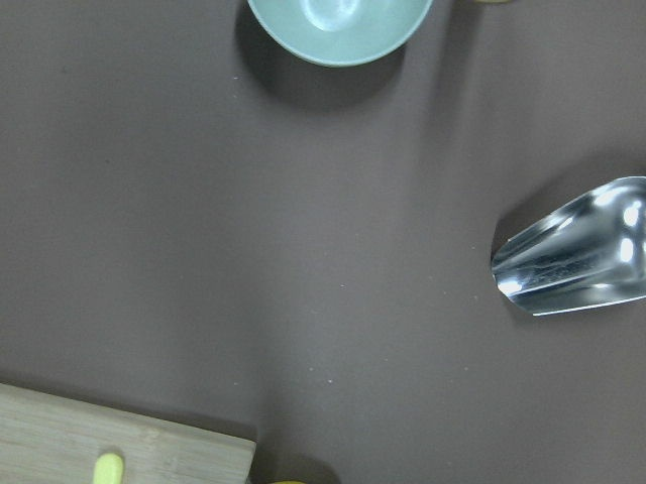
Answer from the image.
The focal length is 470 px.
Guess how far the spot at (51, 115) is from the lens. Answer in inches.
=> 14.2
Q: distance between the spot at (403, 220) and the spot at (51, 115), in inches?
=> 11.3
What depth does the camera see the spot at (529, 391) at, in inches?
=> 15.9
From this vantage point, how far off is the spot at (81, 51), in inches?
=> 14.0
What is the depth value of the spot at (403, 220), in inches?
=> 15.0
what depth is the spot at (628, 384) at
Answer in inches.
=> 16.1
How far does the spot at (400, 301) lie from the point of view of this shot, in inches?
=> 15.3
How far does the camera sit from the spot at (467, 263), in inches?
=> 15.3
